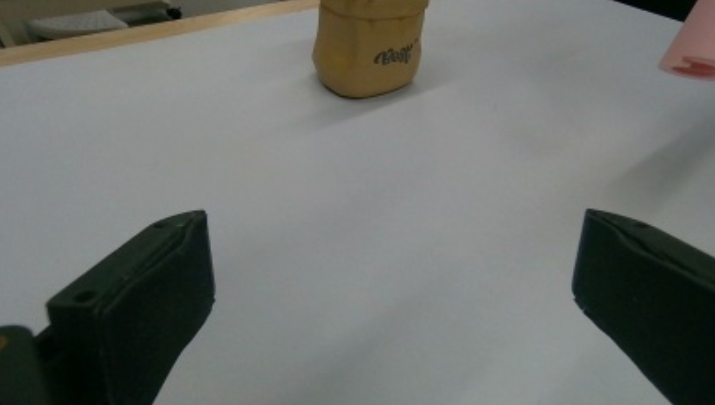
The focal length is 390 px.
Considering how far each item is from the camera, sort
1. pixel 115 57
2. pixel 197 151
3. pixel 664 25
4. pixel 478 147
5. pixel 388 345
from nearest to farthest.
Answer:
pixel 388 345, pixel 197 151, pixel 478 147, pixel 115 57, pixel 664 25

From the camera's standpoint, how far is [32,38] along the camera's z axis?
5.074 ft

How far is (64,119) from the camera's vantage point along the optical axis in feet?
0.843

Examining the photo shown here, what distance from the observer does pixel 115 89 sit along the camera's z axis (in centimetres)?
28.8

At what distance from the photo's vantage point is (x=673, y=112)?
31.2 centimetres

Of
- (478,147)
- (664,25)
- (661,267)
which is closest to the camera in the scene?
(661,267)

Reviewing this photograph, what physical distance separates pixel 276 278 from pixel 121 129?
16.4cm

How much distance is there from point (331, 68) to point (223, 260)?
0.551ft

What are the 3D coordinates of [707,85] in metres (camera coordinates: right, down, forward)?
(0.314, -0.105, 0.346)

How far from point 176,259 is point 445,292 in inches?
5.23

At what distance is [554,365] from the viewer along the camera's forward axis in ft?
0.517

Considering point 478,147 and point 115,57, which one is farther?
point 115,57

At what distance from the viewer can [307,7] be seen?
1.537ft

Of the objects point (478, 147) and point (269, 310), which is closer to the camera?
point (269, 310)

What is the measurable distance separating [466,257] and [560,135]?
5.74 inches

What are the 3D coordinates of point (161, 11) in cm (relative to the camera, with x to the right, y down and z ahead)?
(-96.0, -93.9, 185.9)

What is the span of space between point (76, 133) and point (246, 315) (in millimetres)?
185

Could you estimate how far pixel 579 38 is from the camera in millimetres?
413

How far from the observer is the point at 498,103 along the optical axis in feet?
1.003

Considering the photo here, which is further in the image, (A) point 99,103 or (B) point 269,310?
(A) point 99,103

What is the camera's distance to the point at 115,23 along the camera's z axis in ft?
5.225

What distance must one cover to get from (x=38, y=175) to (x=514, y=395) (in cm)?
27.0

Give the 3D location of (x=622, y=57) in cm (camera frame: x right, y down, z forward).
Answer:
(26.5, -14.5, 38.4)
